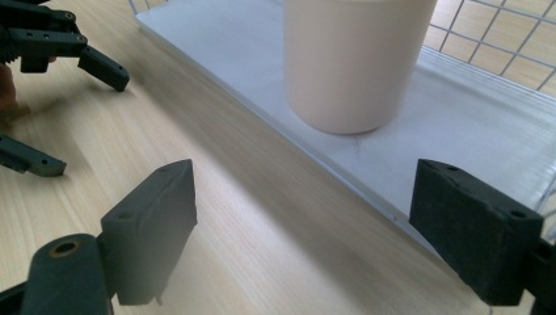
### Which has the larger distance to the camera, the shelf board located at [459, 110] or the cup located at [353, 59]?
shelf board

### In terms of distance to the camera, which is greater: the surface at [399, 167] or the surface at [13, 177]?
surface at [13, 177]

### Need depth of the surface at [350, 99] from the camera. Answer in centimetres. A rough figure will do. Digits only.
17

